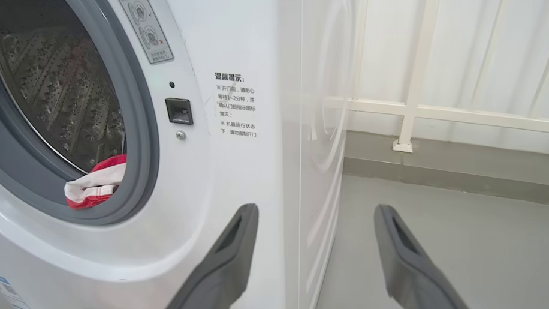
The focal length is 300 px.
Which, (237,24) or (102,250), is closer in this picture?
(237,24)

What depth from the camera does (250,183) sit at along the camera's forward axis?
0.852 ft

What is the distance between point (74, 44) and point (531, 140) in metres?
1.540

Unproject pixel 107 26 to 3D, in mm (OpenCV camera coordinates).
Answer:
(-136, -103, 265)

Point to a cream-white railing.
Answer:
(522, 117)

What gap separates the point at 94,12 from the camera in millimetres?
263

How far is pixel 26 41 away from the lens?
0.583m

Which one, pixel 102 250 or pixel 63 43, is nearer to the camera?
pixel 102 250

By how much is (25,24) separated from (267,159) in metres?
0.588

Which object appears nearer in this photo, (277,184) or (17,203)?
(277,184)

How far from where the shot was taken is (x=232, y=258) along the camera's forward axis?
0.264ft

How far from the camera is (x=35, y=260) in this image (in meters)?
0.462

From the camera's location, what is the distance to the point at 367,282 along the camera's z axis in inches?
26.16

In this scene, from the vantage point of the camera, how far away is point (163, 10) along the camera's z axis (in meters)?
0.242

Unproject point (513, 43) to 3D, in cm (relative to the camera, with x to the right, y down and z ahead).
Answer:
(84.4, -39.8, 98.7)

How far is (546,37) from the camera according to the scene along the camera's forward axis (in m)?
0.941

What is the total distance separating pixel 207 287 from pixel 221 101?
0.594 ft

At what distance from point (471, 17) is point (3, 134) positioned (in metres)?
1.313
